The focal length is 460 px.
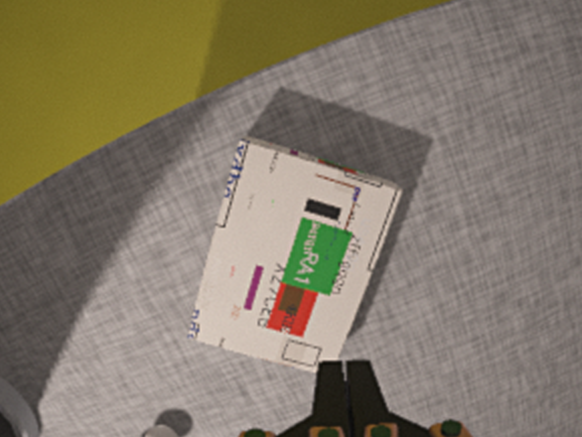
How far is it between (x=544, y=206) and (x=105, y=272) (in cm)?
26.8

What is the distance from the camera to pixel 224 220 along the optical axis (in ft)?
0.740

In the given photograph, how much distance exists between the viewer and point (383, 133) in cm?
24.0

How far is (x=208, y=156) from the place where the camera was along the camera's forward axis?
0.244 m

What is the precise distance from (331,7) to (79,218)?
2.911 ft

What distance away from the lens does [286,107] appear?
0.778 feet

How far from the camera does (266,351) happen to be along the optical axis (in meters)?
0.243

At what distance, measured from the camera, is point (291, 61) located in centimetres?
23.1

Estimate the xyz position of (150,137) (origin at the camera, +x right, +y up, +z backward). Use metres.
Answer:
(-0.077, 0.044, -0.241)

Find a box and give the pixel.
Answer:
(291, 254)

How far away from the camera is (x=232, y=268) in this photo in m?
0.232

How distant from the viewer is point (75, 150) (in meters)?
1.048

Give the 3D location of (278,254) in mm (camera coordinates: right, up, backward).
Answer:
(-6, -18, -230)
